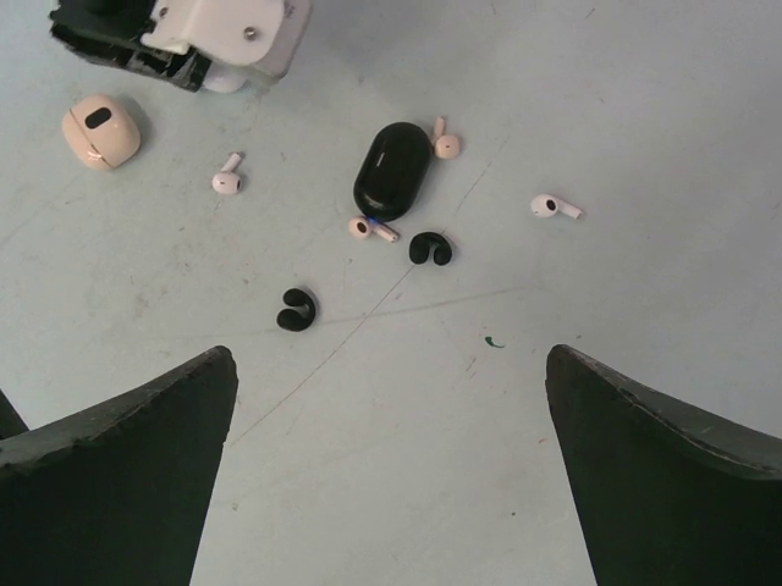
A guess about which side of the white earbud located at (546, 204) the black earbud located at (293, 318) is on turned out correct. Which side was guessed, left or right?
left
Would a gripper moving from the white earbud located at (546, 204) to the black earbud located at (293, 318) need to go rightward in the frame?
no
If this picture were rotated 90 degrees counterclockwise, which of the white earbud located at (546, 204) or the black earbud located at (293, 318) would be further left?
the white earbud
